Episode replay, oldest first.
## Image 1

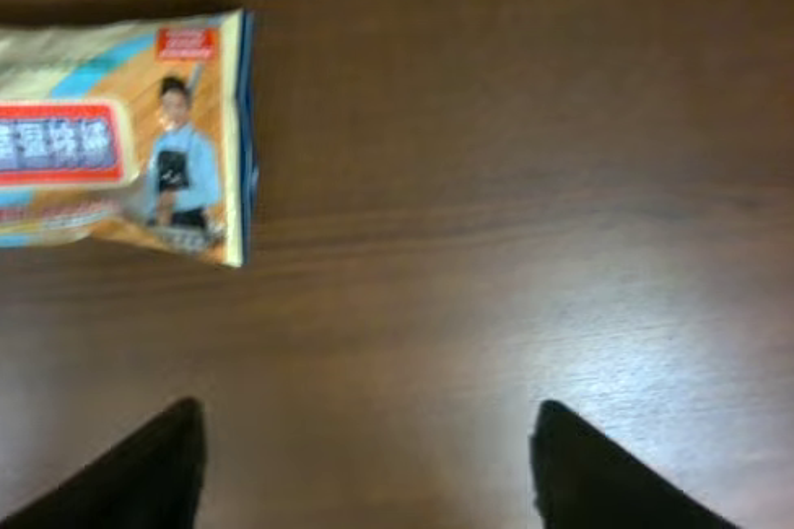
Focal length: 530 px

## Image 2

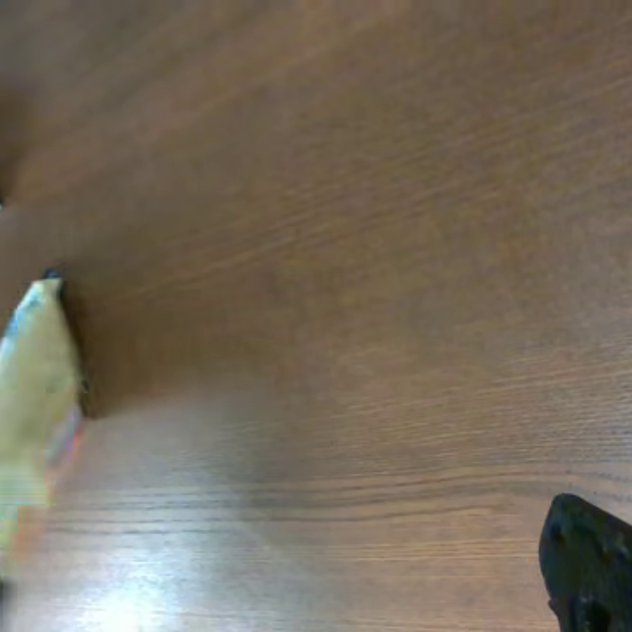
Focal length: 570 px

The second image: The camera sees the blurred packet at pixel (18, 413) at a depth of 16.9 inches.
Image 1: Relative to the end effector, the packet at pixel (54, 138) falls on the left.
